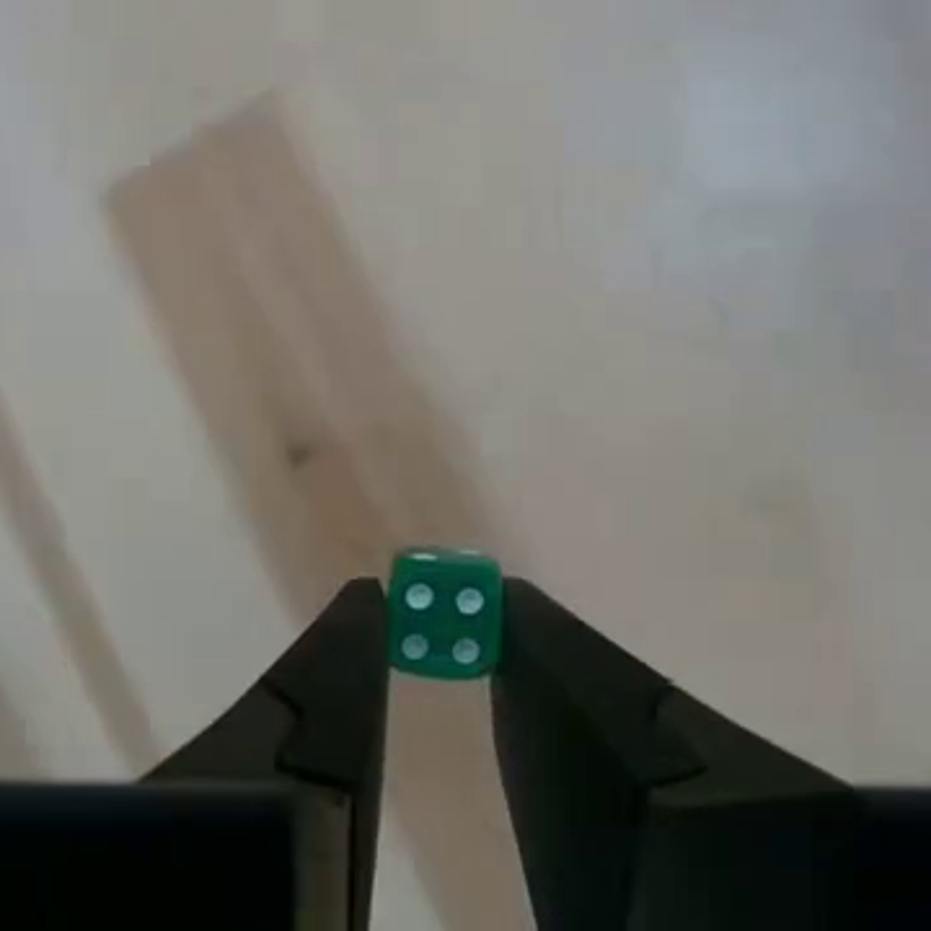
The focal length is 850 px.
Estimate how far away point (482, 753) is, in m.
0.150
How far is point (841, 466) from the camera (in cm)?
13.5
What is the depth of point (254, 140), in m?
0.146
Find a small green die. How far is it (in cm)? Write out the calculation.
Location: (440, 616)
Edge pixels: (446, 549), (446, 678)
Apparent span = 678 - 549 = 129 px
Actual span ≈ 1.5 cm
Depth = focal length * actual span / apparent span = 850 * 1.5 / 129 = 9.9 cm
